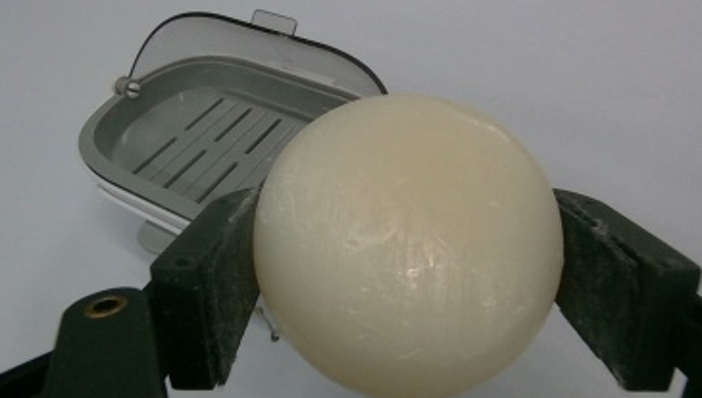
The round cream soap located at 408,245 closer than the spot at pixel 237,0? (Y/N) Answer: Y
how far away is the spot at pixel 308,293 from the camera in this shot Answer: I'd estimate 77 millimeters.
Which is nearest the camera out of the spot at pixel 562,320 and the spot at pixel 91,8? Answer: The spot at pixel 562,320 sits closer.
How far does the camera sit from the spot at pixel 691,335? Answer: 63 millimeters from the camera.
How far into the scene is the spot at pixel 14,58, counting from the camera? Answer: It's about 290 millimeters away.
Kindly provide the distance between the spot at pixel 237,0 and the spot at pixel 395,47. Answer: 119 millimeters
